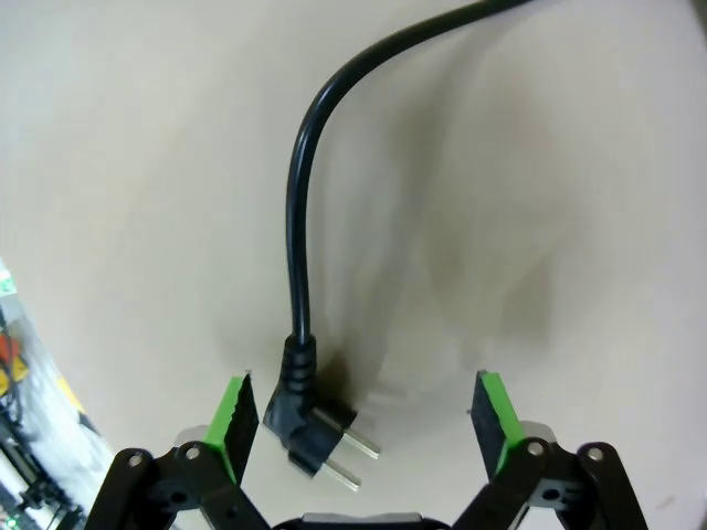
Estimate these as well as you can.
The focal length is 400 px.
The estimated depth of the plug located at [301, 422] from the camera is 6.1 inches.
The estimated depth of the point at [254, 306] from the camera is 6.6 inches.
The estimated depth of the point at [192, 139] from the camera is 5.8 inches.
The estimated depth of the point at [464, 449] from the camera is 7.1 inches.
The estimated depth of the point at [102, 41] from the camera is 5.4 inches.
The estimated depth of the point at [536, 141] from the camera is 5.1 inches.
